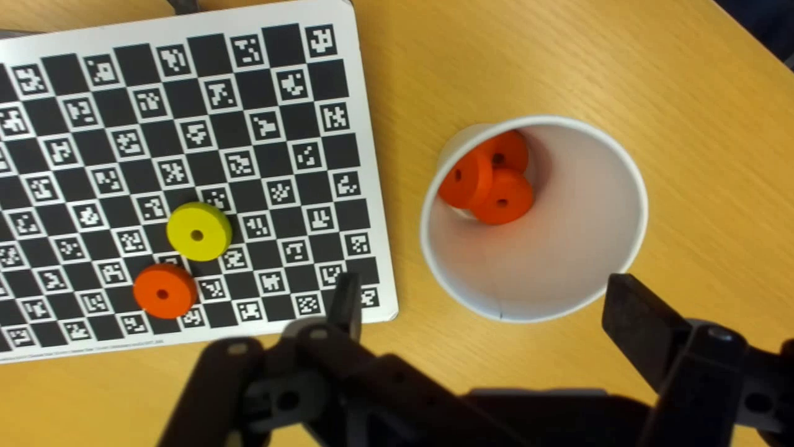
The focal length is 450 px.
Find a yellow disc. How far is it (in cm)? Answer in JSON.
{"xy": [211, 226], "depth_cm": 27.0}
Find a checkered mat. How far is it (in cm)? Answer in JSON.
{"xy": [304, 167], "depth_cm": 26.7}
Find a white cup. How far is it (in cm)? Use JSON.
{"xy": [574, 236], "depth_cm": 22.0}
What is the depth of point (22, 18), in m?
0.255
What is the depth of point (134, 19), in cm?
25.5
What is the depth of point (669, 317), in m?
0.126
